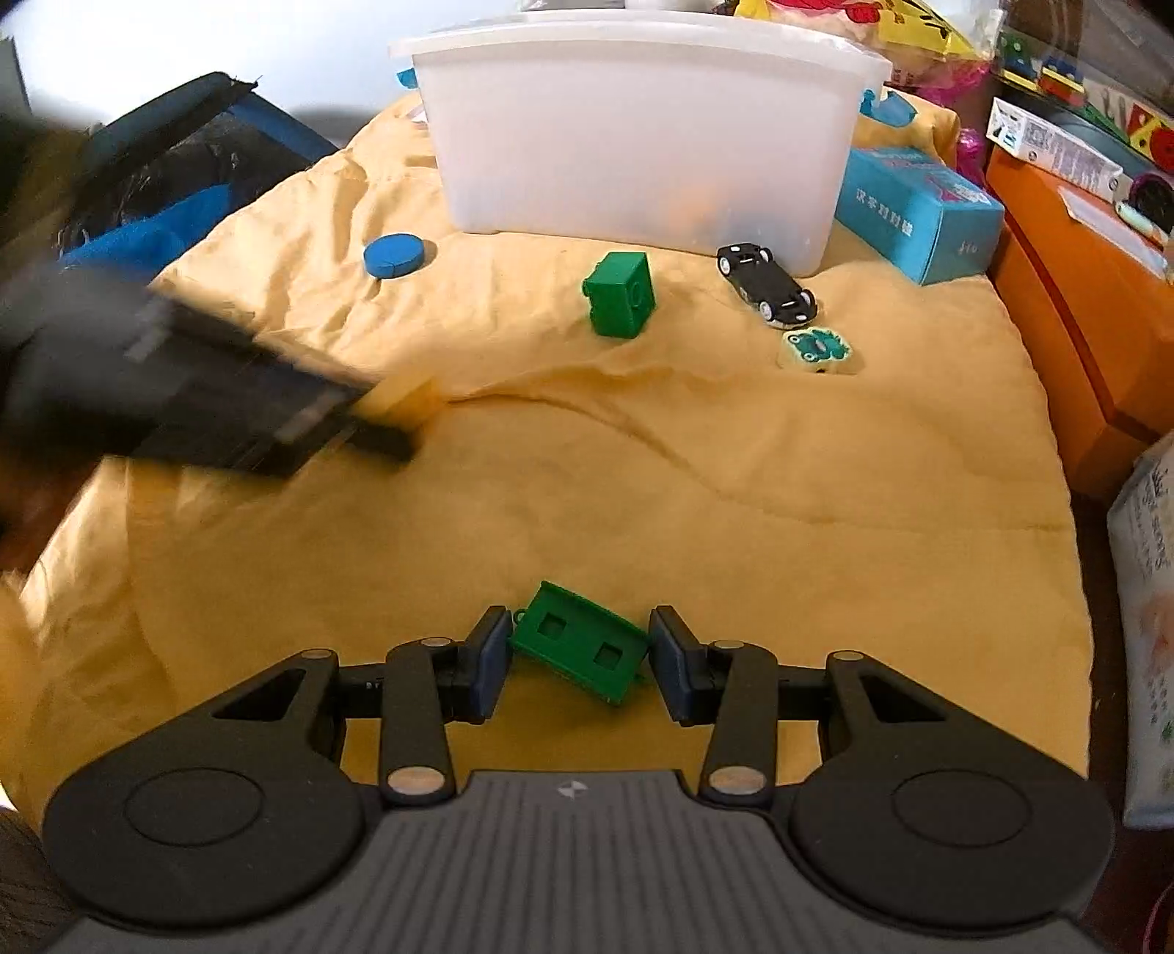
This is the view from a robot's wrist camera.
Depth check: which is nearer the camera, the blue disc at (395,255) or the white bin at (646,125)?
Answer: The white bin.
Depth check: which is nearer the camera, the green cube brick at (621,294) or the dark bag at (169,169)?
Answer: The green cube brick.
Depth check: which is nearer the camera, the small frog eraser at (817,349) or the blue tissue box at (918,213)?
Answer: The small frog eraser.
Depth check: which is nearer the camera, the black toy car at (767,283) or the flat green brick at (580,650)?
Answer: The flat green brick.
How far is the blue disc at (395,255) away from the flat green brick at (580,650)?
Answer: 26.7 cm.
